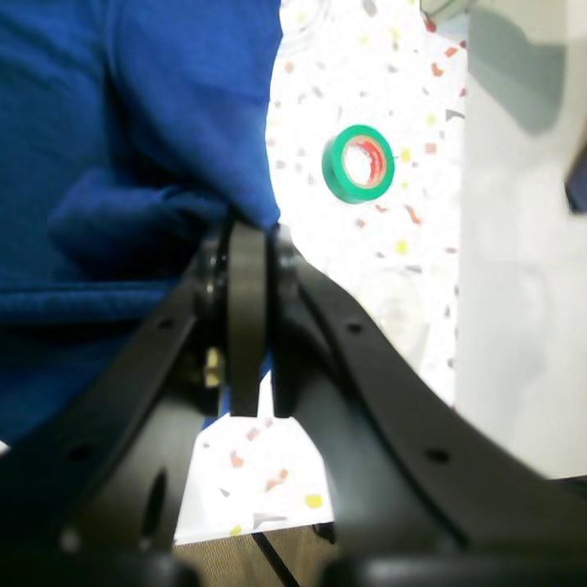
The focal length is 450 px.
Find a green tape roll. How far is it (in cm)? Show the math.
Location: (359, 190)
Edges: (358, 125), (358, 202)
Size in the image = 202 - 125 = 77 px
Physical size ≈ 5.5 cm
Distance from the camera = focal length * physical size / size in the image = 450 * 5.5 / 77 = 32.1 cm
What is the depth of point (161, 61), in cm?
23.8
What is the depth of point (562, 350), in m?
0.413
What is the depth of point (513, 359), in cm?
38.7
